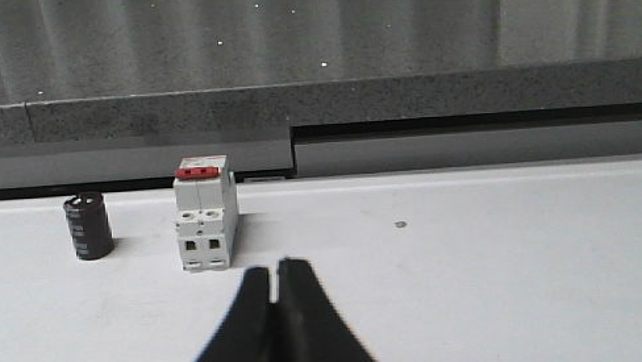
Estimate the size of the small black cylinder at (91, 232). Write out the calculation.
Physical size ≈ 5.2 cm
Edge pixels: (81, 193), (98, 258)
Size in the image = √((98 − 81)² + (258 − 193)²) = 67 px
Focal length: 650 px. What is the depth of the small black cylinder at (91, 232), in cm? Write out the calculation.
Depth = focal length × physical size / size in the image = 650 × 5.2 / 67 = 50.4 cm
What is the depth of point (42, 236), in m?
0.552
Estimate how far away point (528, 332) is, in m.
0.384
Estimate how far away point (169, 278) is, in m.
0.475
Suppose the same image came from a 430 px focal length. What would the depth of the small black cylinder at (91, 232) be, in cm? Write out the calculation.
Depth = focal length × physical size / size in the image = 430 × 5.2 / 67 = 33.4 cm
